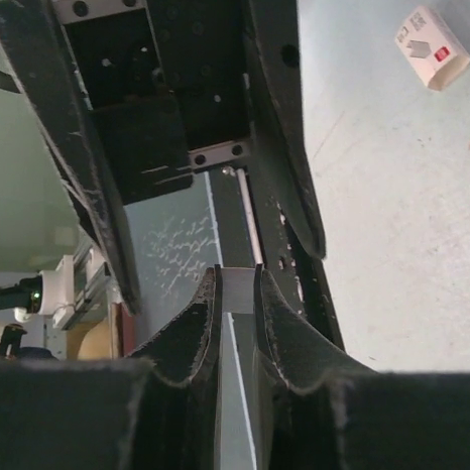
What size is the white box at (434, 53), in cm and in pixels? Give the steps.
True size ~ 5.6 cm
Endpoints: (407, 18), (454, 79)
Size in the image = sqrt((454 - 407)**2 + (79 - 18)**2) = 77 px
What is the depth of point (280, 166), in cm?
17.7
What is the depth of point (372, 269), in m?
0.345
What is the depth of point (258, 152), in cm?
21.4
